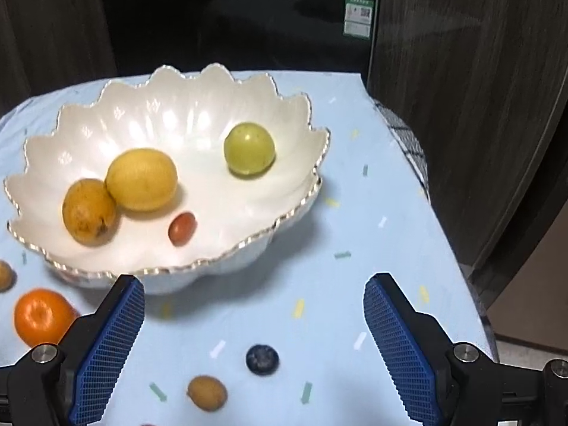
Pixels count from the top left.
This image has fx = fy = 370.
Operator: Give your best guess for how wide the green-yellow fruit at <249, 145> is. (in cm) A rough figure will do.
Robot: Around 5 cm, I'd say.
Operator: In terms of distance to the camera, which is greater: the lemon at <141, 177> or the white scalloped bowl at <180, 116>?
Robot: The more distant is the white scalloped bowl.
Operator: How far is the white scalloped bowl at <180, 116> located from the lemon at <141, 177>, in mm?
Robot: That's roughly 134 mm.
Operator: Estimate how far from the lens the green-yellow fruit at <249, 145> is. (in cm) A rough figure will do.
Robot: Depth: 33 cm.
